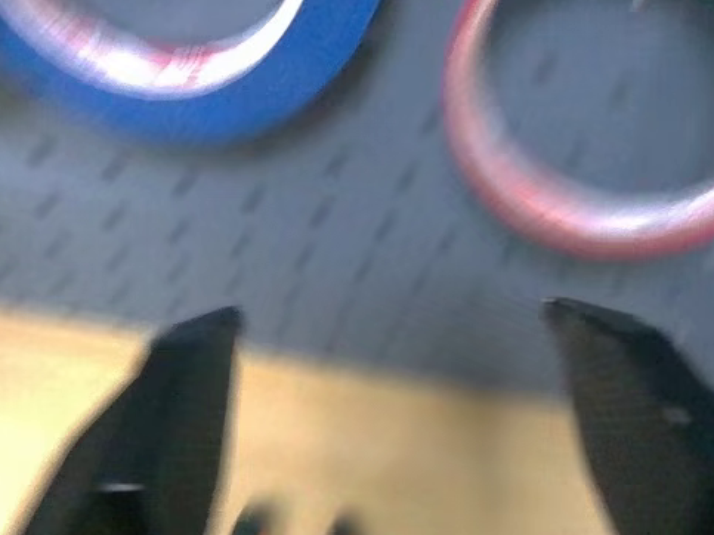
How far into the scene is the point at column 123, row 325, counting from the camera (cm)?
It's about 27.9 cm away.
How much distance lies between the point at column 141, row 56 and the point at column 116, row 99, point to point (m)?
Roughly 0.015 m in a straight line.
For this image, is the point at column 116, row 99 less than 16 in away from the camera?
yes
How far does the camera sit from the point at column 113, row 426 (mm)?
Roughly 70 mm.
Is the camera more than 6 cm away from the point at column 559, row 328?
yes
